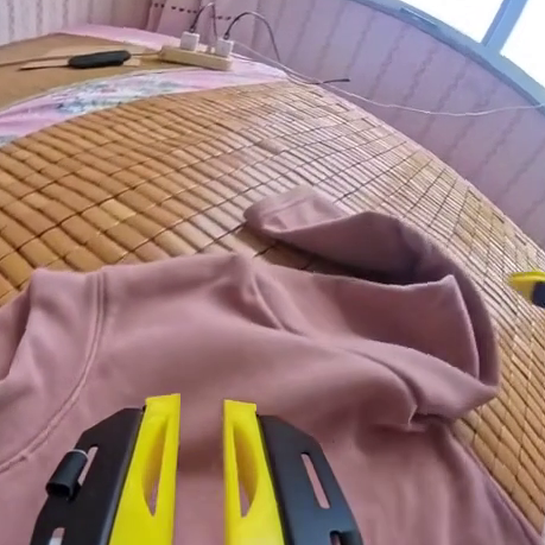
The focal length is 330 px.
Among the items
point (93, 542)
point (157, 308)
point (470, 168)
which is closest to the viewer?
point (93, 542)

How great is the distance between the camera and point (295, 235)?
0.340 meters

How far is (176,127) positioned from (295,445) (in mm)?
492

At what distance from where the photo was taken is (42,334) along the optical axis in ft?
0.558

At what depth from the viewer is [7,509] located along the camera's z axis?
100mm

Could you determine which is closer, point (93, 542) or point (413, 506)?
point (93, 542)

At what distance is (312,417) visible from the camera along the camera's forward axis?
18.9cm

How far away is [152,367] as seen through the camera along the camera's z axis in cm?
18.3

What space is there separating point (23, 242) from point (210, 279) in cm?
16.6

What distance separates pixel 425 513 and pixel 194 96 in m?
0.707

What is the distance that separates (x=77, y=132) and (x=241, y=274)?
0.347 meters

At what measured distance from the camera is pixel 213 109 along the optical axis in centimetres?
57.9

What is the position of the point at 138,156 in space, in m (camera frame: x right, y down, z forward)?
(-0.152, -0.150, 0.388)

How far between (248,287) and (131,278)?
84 mm

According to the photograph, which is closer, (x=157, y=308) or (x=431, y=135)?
(x=157, y=308)

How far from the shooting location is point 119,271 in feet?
0.732

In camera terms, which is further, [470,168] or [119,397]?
[470,168]

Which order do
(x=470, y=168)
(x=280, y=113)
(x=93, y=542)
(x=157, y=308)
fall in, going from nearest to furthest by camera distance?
(x=93, y=542) < (x=157, y=308) < (x=280, y=113) < (x=470, y=168)

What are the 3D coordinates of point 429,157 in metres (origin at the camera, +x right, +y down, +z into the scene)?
(0.420, -0.332, 0.877)

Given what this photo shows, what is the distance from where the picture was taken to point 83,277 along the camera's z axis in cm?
20.9

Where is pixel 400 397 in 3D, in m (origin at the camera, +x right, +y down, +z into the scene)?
(0.089, 0.077, 0.208)

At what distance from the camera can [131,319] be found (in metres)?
0.202

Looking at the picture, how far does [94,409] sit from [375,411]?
178 millimetres
